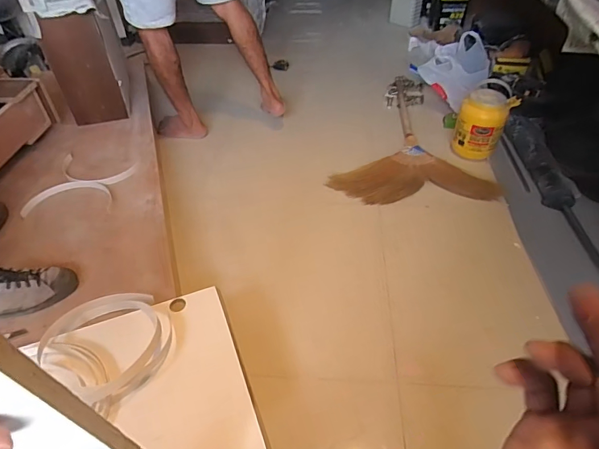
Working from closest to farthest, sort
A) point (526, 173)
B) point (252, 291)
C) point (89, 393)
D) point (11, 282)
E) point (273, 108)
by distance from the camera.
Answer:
1. point (89, 393)
2. point (11, 282)
3. point (252, 291)
4. point (526, 173)
5. point (273, 108)

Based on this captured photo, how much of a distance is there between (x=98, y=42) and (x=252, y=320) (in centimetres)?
100.5

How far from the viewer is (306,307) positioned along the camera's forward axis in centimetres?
107.6

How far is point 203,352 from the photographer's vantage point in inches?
31.57

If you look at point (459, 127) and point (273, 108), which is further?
point (273, 108)

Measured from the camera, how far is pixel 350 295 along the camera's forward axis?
3.468 feet

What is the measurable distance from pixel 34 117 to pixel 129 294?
820 mm

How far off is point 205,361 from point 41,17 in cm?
113.2

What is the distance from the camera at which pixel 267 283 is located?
3.754 ft

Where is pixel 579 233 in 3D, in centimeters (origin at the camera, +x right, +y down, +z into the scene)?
(75.3, 2.4, 108.7)

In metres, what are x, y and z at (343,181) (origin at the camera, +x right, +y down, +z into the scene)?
(0.147, -0.144, 1.343)

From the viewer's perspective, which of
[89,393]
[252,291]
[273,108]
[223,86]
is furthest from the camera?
[223,86]

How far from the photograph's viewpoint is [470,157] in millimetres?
1416

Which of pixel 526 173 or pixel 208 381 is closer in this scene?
pixel 208 381

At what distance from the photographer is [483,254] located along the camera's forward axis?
1.110 m

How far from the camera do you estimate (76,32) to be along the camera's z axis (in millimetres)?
1261

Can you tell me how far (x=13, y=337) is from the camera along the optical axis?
2.818 ft

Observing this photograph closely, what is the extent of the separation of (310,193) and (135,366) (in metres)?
0.754

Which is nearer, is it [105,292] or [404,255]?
[105,292]

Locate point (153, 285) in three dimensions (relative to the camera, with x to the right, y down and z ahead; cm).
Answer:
(-33.3, 13.9, 92.3)

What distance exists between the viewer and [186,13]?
84.62 inches

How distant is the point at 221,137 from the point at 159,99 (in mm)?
332

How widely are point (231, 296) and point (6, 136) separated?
0.838 meters
